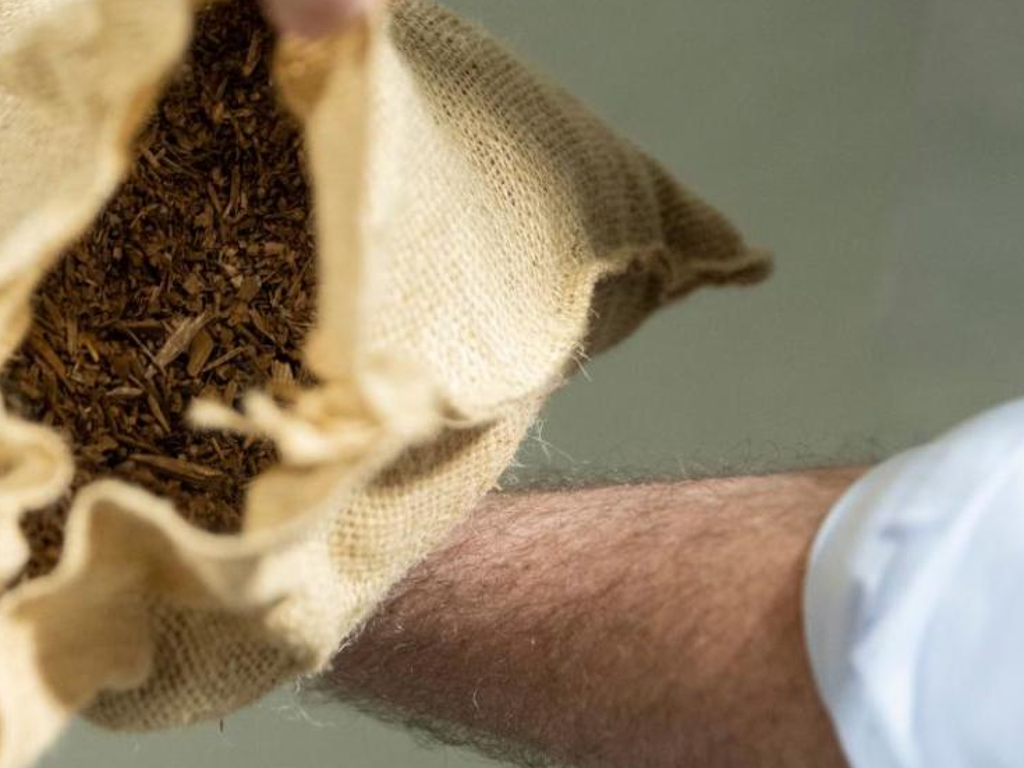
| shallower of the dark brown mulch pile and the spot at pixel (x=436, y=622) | the dark brown mulch pile |
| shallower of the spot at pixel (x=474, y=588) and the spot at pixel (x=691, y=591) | the spot at pixel (x=691, y=591) |
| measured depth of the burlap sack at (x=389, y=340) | 16in |
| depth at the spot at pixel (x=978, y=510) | 15in |
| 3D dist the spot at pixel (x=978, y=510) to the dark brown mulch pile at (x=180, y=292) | 8in |
